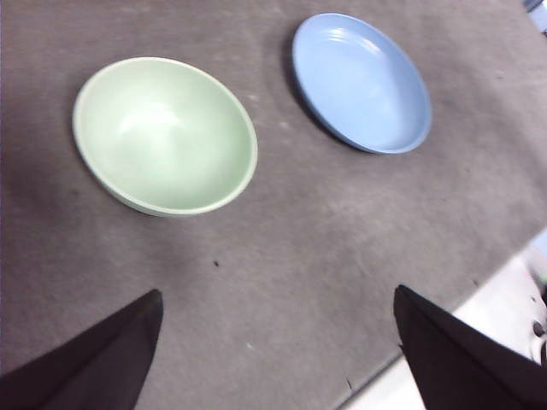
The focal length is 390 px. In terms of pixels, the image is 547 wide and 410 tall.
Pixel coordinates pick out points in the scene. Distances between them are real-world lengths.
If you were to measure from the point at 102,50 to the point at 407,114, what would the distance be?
1.214 feet

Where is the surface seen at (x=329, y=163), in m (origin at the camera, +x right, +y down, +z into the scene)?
(0.056, -0.048, 0.438)

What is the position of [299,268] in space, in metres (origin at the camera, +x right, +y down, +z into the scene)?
(0.019, 0.061, 0.371)

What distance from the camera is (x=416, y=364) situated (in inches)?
4.16

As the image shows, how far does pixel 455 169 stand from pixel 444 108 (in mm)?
103

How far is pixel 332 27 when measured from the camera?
50.3 centimetres

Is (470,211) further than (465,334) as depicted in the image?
Yes

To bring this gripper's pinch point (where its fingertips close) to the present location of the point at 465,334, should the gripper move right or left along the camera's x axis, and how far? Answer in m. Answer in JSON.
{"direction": "right", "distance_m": 0.041}

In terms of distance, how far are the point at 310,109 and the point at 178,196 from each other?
20.6 cm

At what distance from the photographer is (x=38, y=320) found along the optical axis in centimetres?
26.8

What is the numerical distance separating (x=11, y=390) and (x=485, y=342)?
96 millimetres

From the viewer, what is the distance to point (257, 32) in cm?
46.6

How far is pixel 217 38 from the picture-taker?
0.434 metres

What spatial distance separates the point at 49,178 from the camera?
1.002 feet

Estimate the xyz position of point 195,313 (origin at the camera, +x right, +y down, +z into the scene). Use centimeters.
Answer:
(-6.8, 8.8, 31.5)

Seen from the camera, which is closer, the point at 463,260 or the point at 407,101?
the point at 463,260

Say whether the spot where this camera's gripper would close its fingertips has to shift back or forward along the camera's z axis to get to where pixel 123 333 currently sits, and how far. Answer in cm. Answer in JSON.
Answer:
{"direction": "back", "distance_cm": 2.7}

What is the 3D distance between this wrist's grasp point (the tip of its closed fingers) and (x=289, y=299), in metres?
0.239

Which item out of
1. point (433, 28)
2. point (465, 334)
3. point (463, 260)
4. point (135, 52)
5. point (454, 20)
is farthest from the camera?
point (454, 20)

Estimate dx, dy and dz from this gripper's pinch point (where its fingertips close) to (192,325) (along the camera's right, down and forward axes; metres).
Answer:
(-0.071, 0.066, 0.187)

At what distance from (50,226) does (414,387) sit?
1.162 ft

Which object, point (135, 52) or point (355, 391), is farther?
point (135, 52)

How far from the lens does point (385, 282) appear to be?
41.1 centimetres

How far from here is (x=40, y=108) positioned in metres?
0.323

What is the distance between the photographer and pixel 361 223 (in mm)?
426

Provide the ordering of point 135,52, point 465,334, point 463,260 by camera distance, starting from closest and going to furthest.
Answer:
point 465,334, point 135,52, point 463,260
